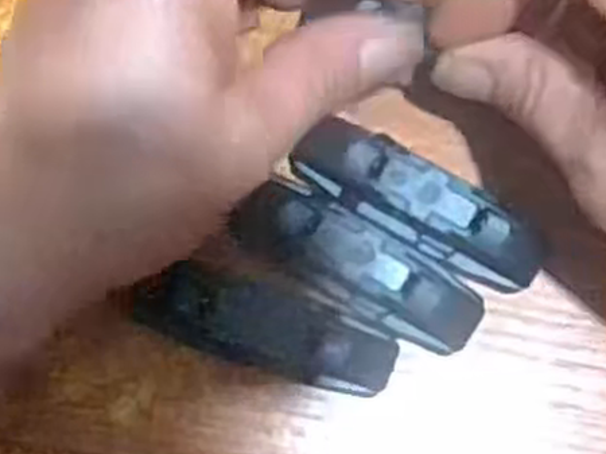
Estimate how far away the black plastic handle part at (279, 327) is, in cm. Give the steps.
Edges: (139, 284), (394, 369)
Real size ≈ 7.3 cm
Apparent size = √((394 - 139)² + (369 - 284)²) = 269 px
Focal length ≈ 1050 px
Depth = focal length · real size / apparent size = 1050 · 7.3 / 269 = 28.5 cm
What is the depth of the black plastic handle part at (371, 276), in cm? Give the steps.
Edges: (240, 203), (472, 335)
Real size ≈ 7.3 cm
Apparent size = √((472 - 240)² + (335 - 203)²) = 267 px
Depth = focal length · real size / apparent size = 1050 · 7.3 / 267 = 28.7 cm
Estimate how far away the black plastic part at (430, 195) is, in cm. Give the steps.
Edges: (307, 133), (539, 273)
Real size ≈ 7.4 cm
Apparent size = √((539 - 307)² + (273 - 133)²) = 271 px
Depth = focal length · real size / apparent size = 1050 · 7.4 / 271 = 28.7 cm
